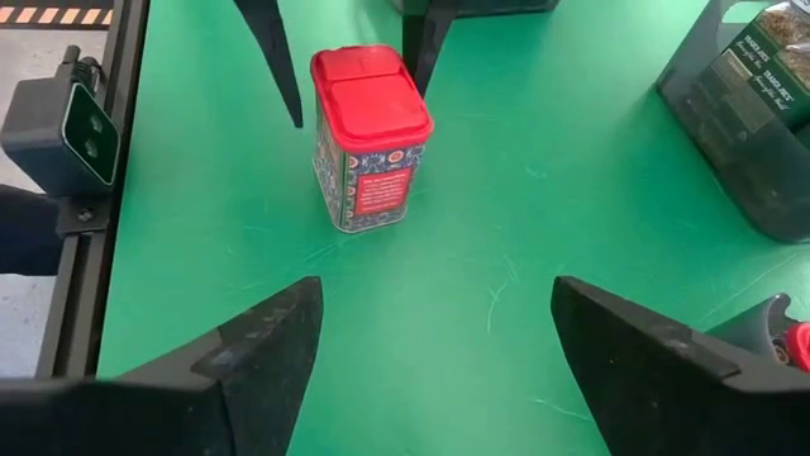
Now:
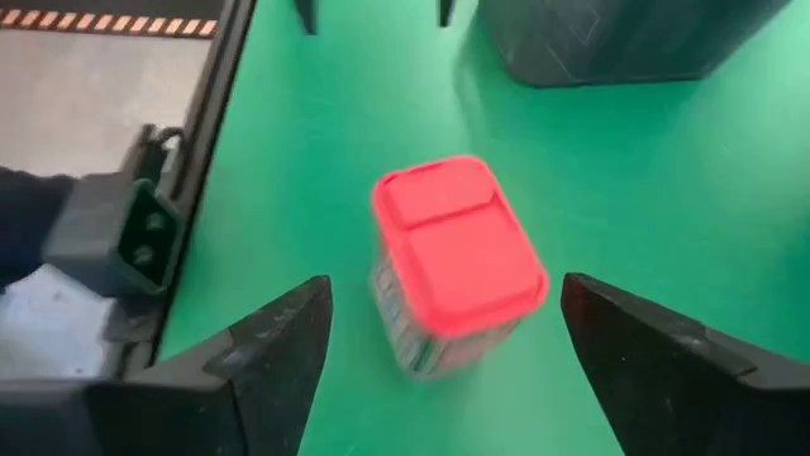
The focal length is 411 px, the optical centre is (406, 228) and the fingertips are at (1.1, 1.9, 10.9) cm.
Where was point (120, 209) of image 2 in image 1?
[62, 103]
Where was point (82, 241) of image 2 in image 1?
[32, 129]
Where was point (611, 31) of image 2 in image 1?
out of view
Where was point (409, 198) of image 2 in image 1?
[333, 63]
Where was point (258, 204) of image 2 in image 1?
[188, 121]
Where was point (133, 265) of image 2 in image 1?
[83, 155]
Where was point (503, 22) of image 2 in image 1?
out of view
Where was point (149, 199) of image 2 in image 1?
[87, 102]
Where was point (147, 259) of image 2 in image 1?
[93, 153]
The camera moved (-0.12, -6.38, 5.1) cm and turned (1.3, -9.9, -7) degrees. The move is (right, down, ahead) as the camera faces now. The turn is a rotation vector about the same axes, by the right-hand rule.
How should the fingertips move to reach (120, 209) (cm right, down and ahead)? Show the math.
Match in image 1: (62, 103)
Lens distortion: small
Corrected for the turn = (62, 103) rotated by (-1.3, 9.9, 7) degrees = (184, 94)
Disparity in y = 94 - 209 = -115 px
Pixels from centre = 94 - 228 = -134 px
Depth = (focal length · move down - pixels from centre · move ahead) / disparity = (411 · (-6.38) - (-134) · 5.1) / (-115) = (-2622.18 - (-683.4)) / (-115) = -1938.78 / (-115) = 16.9 cm
Right of the camera = (x - centre x) · depth / focal length = (120 - 406) · 16.9 / 411 = -11.8 cm
Down from the camera = (y - centre y) · depth / focal length = (209 - 228) · 16.9 / 411 = -0.8 cm
Offset = (right, down, depth) - fingertips = (-11.8, -0.8, 16.9) - (1.1, 1.9, 10.9) = (-12.9, -2.7, 6.0) cm
Would closing now pinch that exact spot? no
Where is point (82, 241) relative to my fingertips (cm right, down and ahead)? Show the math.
Match in image 1: (32, 129)
Lens distortion: small
Corrected for the turn = (32, 129) rotated by (-1.3, 9.9, 7) degrees = (158, 115)
Disparity in y = 115 - 241 = -126 px
Pixels from centre = 115 - 228 = -113 px
Depth = (focal length · move down - pixels from centre · move ahead) / disparity = (411 · (-6.38) - (-113) · 5.1) / (-126) = (-2622.18 - (-576.3)) / (-126) = -2045.88 / (-126) = 16.2 cm
Right of the camera = (x - centre x) · depth / focal length = (82 - 406) · 16.2 / 411 = -12.8 cm
Down from the camera = (y - centre y) · depth / focal length = (241 - 228) · 16.2 / 411 = 0.5 cm
Offset = (right, down, depth) - fingertips = (-12.8, 0.5, 16.2) - (1.1, 1.9, 10.9) = (-13.9, -1.4, 5.3) cm
Would closing now pinch that exact spot? no
